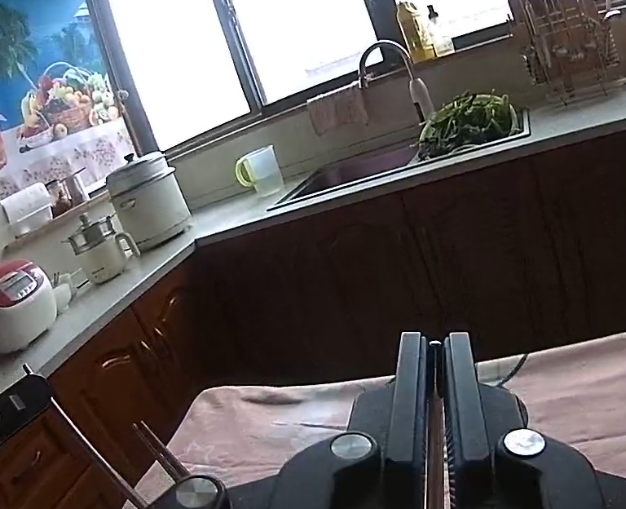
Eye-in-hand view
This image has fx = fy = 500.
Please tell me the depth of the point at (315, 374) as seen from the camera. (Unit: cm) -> Approximately 168 cm
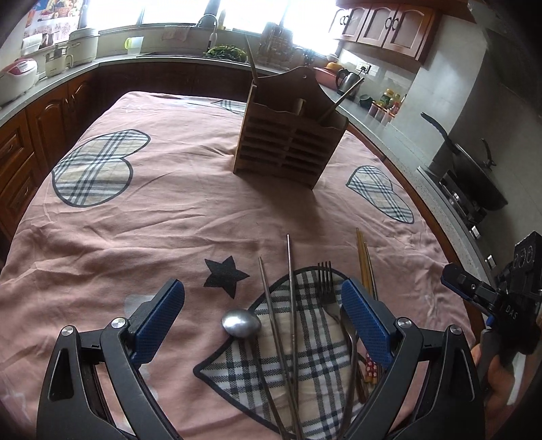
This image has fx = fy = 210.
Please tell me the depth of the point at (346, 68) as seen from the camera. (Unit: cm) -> Approximately 147 cm
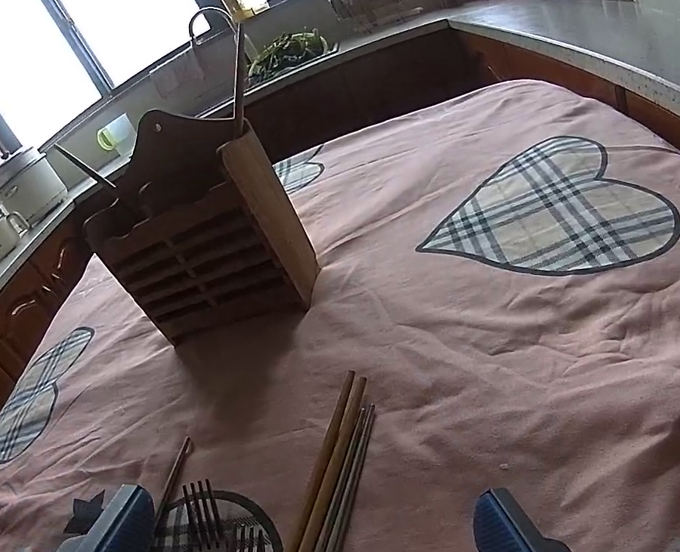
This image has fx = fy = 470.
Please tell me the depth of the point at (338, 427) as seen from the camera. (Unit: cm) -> Approximately 24 cm
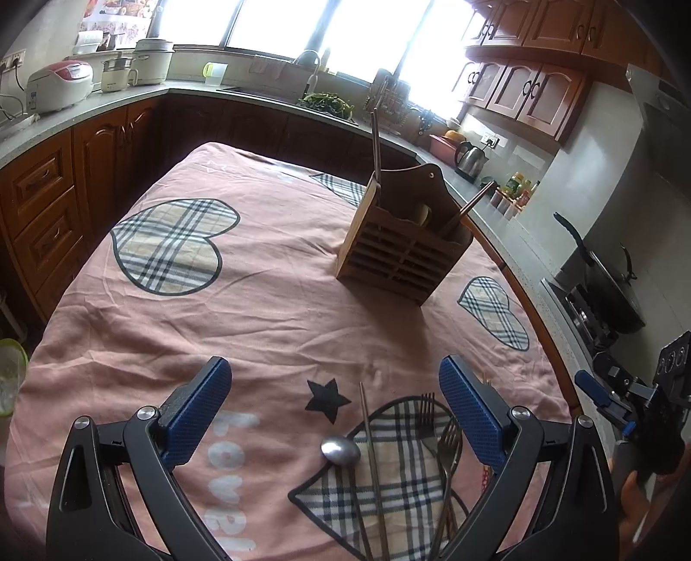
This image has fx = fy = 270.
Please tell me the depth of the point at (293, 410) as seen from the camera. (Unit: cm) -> Approximately 21 cm
